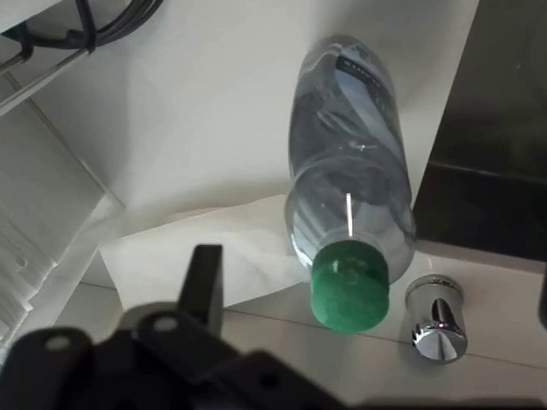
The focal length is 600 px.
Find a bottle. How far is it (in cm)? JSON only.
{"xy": [347, 209], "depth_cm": 23.8}
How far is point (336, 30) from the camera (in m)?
0.386
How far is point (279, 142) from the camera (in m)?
0.435
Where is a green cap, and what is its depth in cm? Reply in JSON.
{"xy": [350, 267], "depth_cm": 21.0}
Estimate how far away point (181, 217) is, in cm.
46.3
